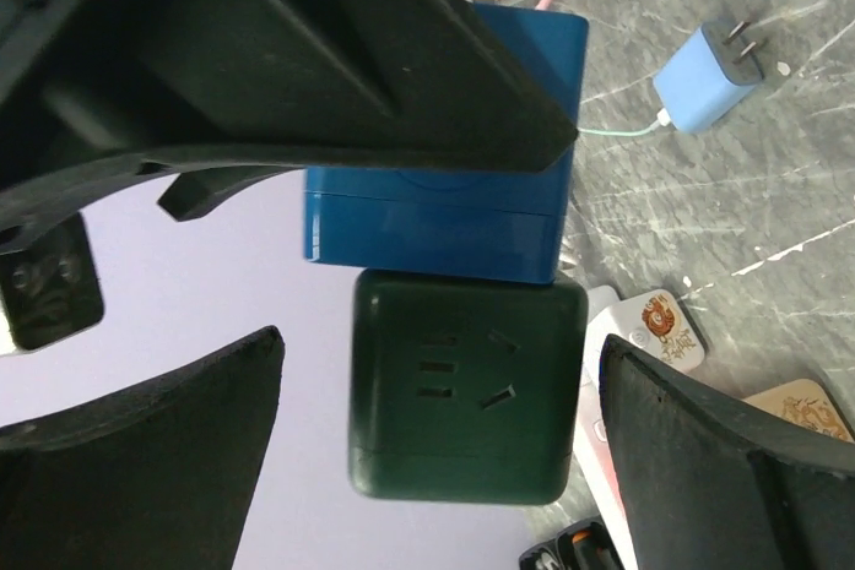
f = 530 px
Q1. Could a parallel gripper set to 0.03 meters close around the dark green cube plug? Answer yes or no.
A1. No.

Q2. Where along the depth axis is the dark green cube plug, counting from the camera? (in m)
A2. 0.12 meters.

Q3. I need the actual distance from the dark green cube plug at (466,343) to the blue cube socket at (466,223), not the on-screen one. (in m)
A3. 0.03 meters.

